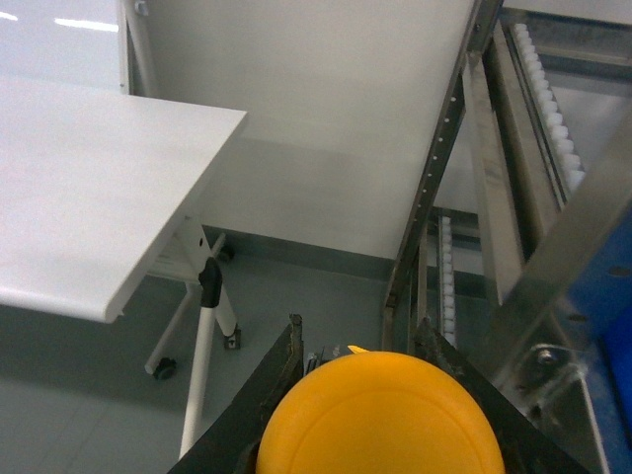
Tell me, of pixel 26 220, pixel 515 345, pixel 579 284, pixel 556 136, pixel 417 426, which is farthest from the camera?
pixel 556 136

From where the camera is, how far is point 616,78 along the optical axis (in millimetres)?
895

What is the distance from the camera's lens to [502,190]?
20.33 inches

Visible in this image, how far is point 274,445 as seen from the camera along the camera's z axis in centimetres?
6.1

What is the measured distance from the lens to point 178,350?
1181mm

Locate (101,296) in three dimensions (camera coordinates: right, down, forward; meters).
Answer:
(-0.232, 0.050, 0.413)

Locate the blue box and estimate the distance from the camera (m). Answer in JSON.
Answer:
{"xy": [602, 286], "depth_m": 0.286}

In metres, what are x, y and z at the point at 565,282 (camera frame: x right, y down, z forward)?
(0.181, 0.026, 0.295)

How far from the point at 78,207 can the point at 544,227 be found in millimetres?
563

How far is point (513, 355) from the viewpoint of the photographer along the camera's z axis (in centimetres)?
35.4

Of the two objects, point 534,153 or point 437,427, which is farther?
point 534,153

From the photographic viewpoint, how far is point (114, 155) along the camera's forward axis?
23.81 inches

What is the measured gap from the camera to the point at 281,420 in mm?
65

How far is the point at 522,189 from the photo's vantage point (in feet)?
1.641

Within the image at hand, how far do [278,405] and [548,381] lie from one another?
37.1cm

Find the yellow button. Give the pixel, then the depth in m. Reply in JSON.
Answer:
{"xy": [380, 420], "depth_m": 0.064}

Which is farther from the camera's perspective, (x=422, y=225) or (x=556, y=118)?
(x=422, y=225)

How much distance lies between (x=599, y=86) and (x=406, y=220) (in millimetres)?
591

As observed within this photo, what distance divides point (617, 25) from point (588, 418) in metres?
0.926
